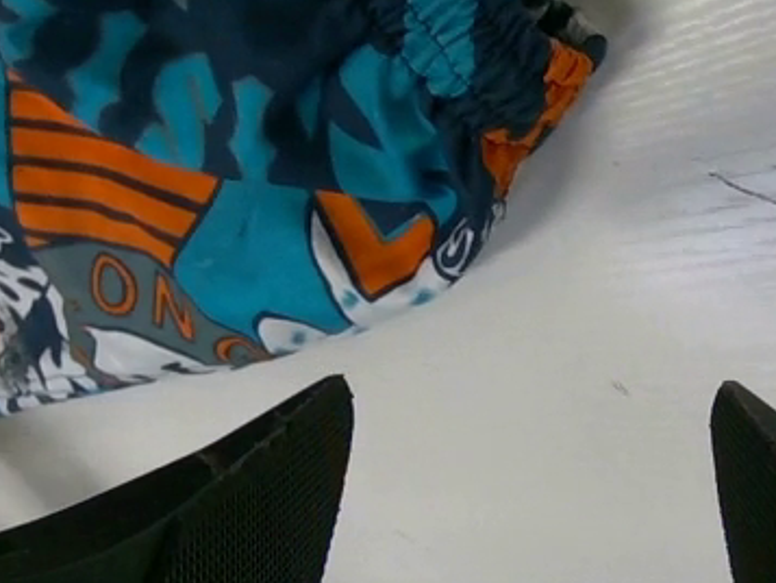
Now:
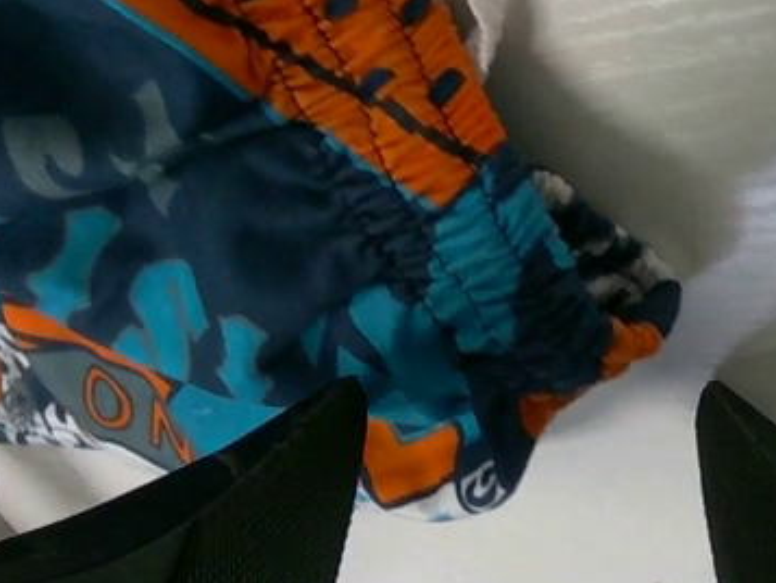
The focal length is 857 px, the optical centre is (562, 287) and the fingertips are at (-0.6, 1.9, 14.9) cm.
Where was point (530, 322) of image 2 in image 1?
[484, 48]
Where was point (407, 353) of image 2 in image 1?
[388, 108]
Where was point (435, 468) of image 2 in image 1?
[414, 255]
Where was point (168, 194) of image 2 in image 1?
out of view
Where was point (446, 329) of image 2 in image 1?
[419, 78]
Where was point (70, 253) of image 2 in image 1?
[104, 53]
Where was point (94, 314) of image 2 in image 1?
[122, 108]
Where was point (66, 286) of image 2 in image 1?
[100, 81]
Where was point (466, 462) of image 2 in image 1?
[440, 236]
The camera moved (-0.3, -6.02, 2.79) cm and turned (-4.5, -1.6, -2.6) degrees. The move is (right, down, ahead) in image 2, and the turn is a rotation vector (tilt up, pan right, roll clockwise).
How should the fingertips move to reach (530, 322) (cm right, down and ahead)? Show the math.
Same point in image 1: (484, 48)
Lens distortion: small
With the camera's turn undone = (484, 48) rotated by (4.5, 1.6, 2.6) degrees = (519, -29)
Disparity in y = -29 - 322 = -351 px
Pixels from centre = -29 - 287 = -316 px
Depth = (focal length · move down - pixels from centre · move ahead) / disparity = (857 · (-6.02) - (-316) · 2.79) / (-351) = (-5159.14 - (-881.64)) / (-351) = -4277.5 / (-351) = 12.2 cm
Right of the camera = (x - centre x) · depth / focal length = (530 - 562) · 12.2 / 857 = -0.5 cm
Down from the camera = (y - centre y) · depth / focal length = (322 - 287) · 12.2 / 857 = 0.5 cm
Offset = (right, down, depth) - fingertips = (-0.5, 0.5, 12.2) - (-0.6, 1.9, 14.9) = (0.1, -1.4, -2.7) cm
Is that point where the fingertips would close? no
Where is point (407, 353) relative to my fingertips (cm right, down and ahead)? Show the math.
Same point in image 1: (388, 108)
Lens distortion: small
With the camera's turn undone = (388, 108) rotated by (4.5, 1.6, 2.6) degrees = (419, 30)
Disparity in y = 30 - 353 = -323 px
Pixels from centre = 30 - 287 = -257 px
Depth = (focal length · move down - pixels from centre · move ahead) / disparity = (857 · (-6.02) - (-257) · 2.79) / (-323) = (-5159.14 - (-717.03)) / (-323) = -4442.11 / (-323) = 13.8 cm
Right of the camera = (x - centre x) · depth / focal length = (407 - 562) · 13.8 / 857 = -2.5 cm
Down from the camera = (y - centre y) · depth / focal length = (353 - 287) · 13.8 / 857 = 1.1 cm
Offset = (right, down, depth) - fingertips = (-2.5, 1.1, 13.8) - (-0.6, 1.9, 14.9) = (-1.9, -0.8, -1.1) cm
Is that point where the fingertips would close? maybe
